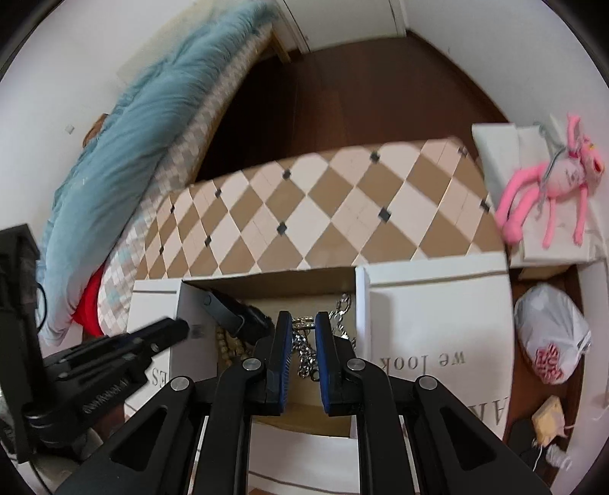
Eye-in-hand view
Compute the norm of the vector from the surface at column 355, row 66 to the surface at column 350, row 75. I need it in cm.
About 14.8cm, straight-line.

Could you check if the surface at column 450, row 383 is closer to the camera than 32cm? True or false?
True.

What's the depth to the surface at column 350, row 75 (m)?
Roughly 1.075m.

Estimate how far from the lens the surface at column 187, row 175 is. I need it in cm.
It's 51.1cm away.

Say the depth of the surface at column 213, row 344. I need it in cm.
Somewhere near 24.6cm.

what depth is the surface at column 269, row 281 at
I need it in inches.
7.9in, roughly.

